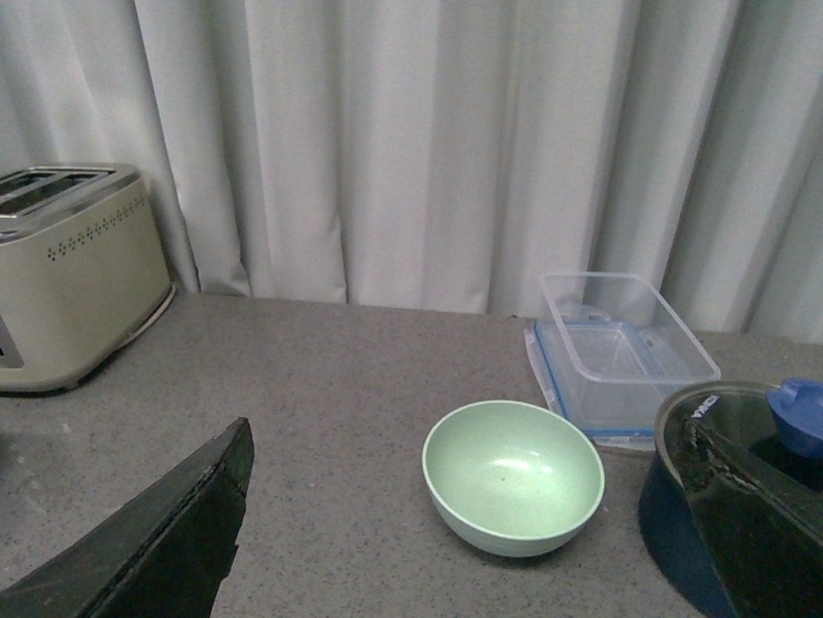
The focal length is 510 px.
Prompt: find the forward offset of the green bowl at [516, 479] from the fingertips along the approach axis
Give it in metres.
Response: 0.228 m

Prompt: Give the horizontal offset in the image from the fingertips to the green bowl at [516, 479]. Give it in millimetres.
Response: Right by 79 mm

